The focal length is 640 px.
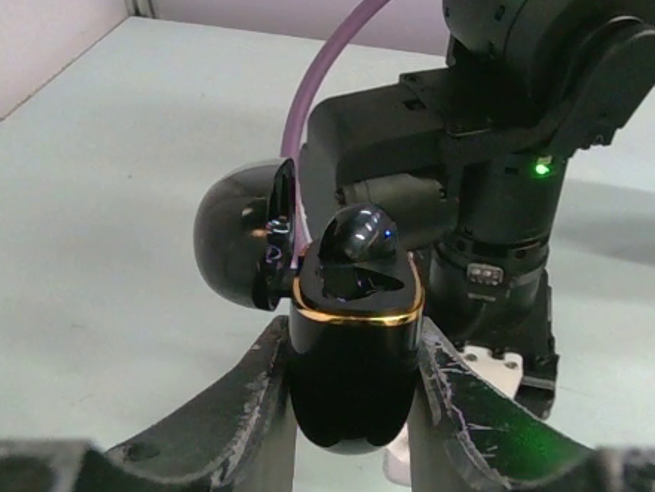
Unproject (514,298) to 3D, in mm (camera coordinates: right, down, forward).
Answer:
(93, 26, 311)

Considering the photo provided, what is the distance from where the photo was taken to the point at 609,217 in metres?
0.55

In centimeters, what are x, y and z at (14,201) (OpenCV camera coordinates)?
(-28.4, -4.0, 59.6)

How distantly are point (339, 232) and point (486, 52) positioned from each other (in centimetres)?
17.4

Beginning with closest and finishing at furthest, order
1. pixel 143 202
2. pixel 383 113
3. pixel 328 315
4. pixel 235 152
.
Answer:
1. pixel 328 315
2. pixel 383 113
3. pixel 143 202
4. pixel 235 152

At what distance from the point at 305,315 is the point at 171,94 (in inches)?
26.18

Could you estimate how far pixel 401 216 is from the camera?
0.25 m

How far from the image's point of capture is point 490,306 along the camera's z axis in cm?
31.0

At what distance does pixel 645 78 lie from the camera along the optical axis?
230 millimetres

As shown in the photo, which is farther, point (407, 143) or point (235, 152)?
point (235, 152)

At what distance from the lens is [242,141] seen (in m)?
0.65

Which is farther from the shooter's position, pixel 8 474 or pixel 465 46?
pixel 465 46

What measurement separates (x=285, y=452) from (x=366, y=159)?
0.516 feet

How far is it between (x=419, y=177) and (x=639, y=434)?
262 mm

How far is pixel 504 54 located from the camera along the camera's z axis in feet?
0.79

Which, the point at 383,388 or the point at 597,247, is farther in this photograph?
the point at 597,247

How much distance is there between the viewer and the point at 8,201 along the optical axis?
597 millimetres

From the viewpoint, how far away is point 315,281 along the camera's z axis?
104 millimetres

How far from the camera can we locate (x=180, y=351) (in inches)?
18.22

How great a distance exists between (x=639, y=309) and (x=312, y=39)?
51.5cm

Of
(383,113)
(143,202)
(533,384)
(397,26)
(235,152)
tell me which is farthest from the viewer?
(397,26)

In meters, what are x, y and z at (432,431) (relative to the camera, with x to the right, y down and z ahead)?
(0.015, 0.026, 0.088)

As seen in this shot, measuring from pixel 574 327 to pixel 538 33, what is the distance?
0.974ft
